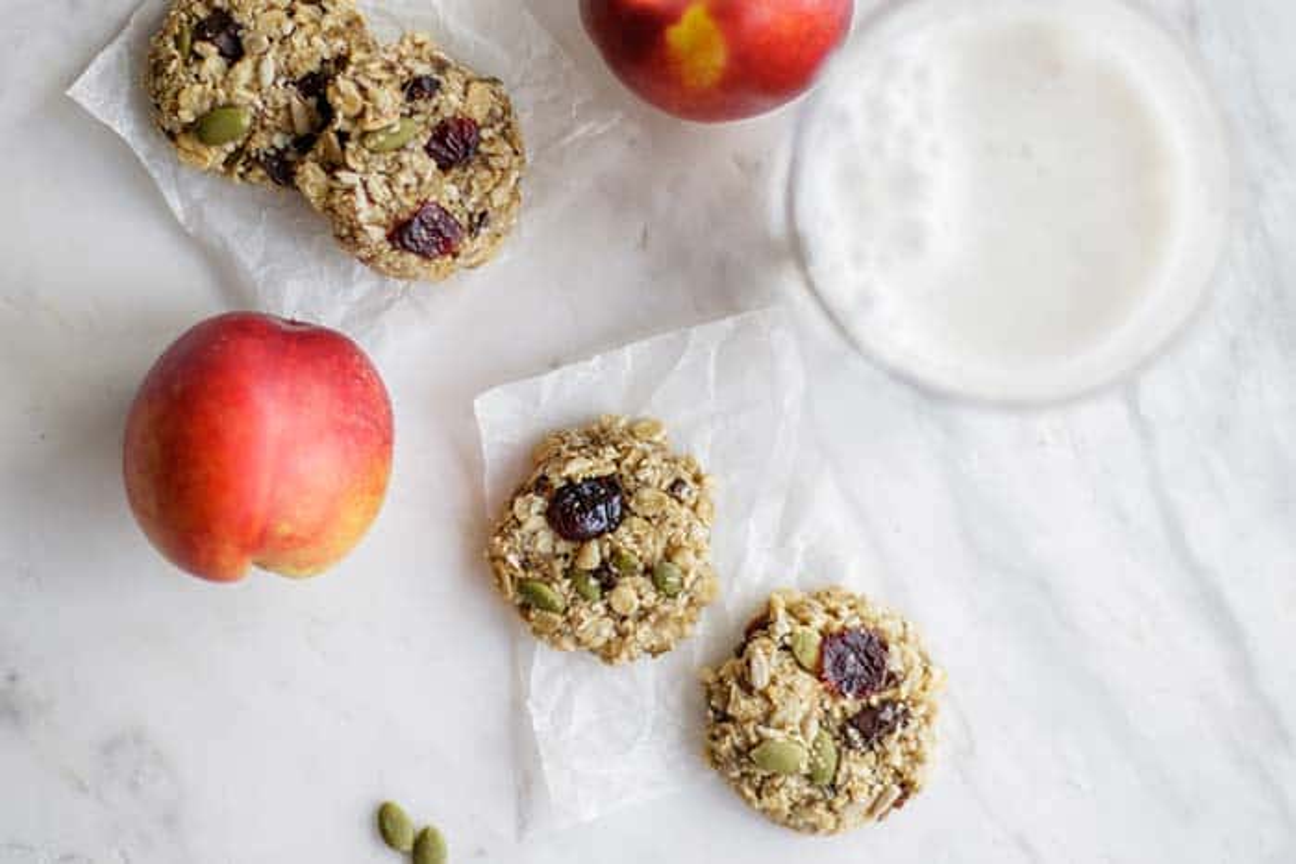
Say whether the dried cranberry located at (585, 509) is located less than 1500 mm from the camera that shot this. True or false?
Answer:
True.
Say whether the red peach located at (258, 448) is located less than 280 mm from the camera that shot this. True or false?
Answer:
False.
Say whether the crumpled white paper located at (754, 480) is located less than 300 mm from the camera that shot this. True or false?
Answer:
False.
